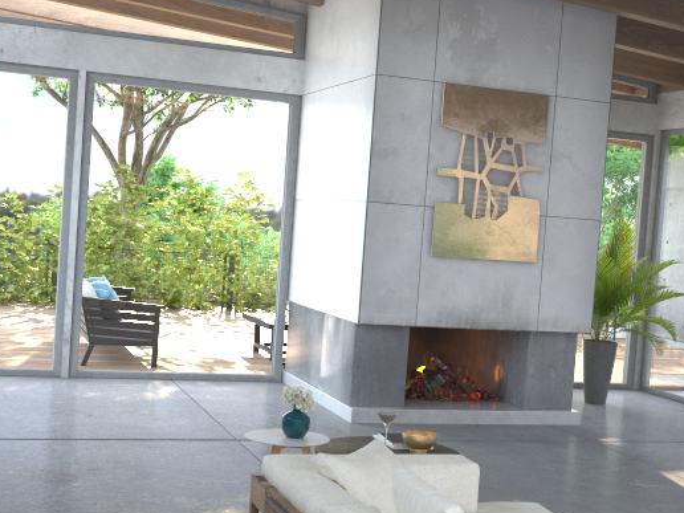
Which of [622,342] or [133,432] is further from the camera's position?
[622,342]

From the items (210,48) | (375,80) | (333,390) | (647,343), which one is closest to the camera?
(375,80)

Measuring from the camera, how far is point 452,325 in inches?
365

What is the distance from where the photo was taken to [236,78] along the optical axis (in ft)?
35.4

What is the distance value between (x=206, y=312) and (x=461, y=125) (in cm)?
316

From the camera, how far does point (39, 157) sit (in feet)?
34.0

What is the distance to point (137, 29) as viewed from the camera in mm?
10561

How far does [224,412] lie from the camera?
916 centimetres

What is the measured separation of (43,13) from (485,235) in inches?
169

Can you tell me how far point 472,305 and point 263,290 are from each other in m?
2.45

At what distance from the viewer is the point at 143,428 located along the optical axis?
8284mm

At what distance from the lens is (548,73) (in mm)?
9414

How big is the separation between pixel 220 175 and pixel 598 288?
3.65 m

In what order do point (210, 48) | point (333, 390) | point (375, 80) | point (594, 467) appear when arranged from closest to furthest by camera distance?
point (594, 467), point (375, 80), point (333, 390), point (210, 48)

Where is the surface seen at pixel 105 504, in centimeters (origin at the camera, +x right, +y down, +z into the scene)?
(-122, 128, 614)

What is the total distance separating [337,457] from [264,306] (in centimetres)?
630

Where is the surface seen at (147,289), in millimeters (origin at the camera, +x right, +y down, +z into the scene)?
(-1740, 301, 10699)

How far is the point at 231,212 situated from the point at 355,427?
286 centimetres

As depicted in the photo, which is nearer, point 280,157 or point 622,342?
point 280,157

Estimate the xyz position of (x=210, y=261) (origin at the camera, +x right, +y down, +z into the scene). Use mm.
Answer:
(-1201, 51, 10856)

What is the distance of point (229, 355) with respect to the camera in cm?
1096

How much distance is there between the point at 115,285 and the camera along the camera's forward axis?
1061cm

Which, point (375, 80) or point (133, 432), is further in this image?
point (375, 80)
